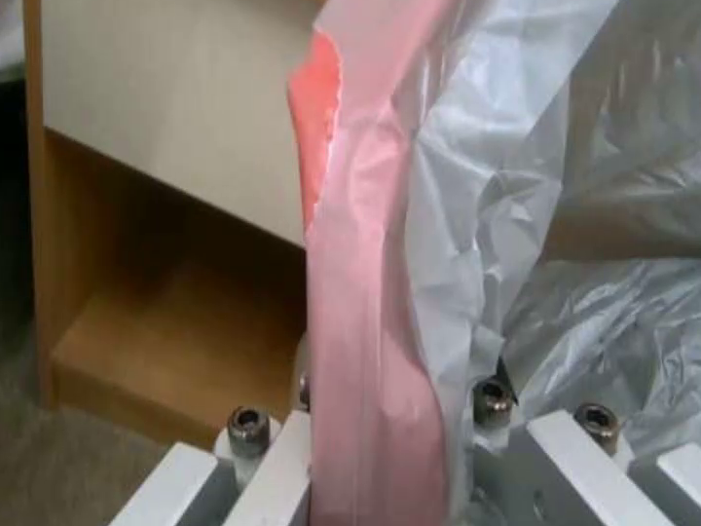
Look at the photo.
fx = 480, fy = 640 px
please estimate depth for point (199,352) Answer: About 22.1 inches.
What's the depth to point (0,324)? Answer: About 21.8 inches.
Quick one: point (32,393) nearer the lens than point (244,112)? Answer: No.
